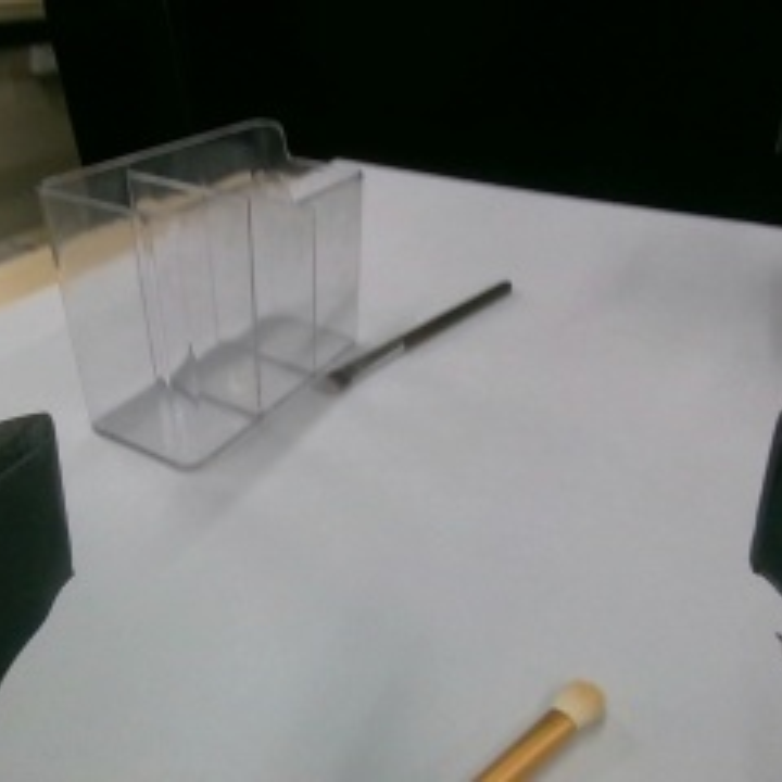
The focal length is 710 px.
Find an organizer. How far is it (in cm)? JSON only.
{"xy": [206, 229], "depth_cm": 23.5}
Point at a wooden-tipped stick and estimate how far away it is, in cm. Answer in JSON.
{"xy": [581, 702], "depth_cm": 18.1}
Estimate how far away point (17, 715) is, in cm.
18.4
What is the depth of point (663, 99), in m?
0.70
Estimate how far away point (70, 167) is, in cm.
162.6
